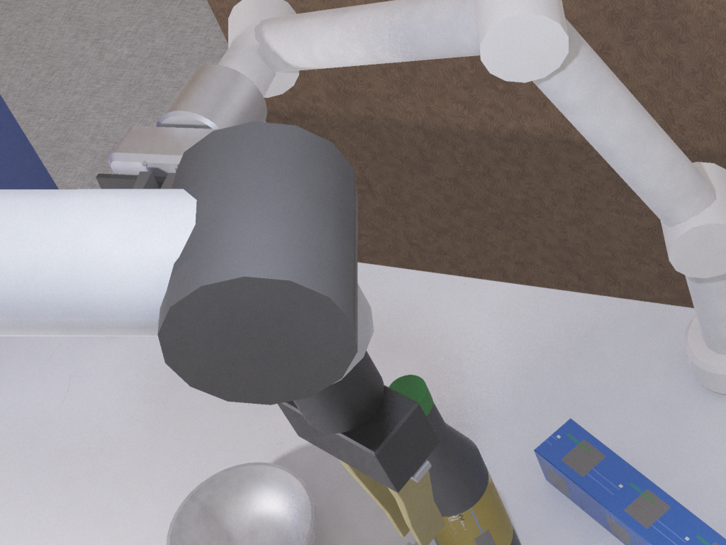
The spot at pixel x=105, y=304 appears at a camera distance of 1.01 metres.
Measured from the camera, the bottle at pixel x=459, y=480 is 1.39 metres away.
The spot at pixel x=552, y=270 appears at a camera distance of 2.28 metres.
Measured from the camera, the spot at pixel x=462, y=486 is 1.39 metres away.
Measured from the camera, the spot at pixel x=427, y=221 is 2.31 metres away.
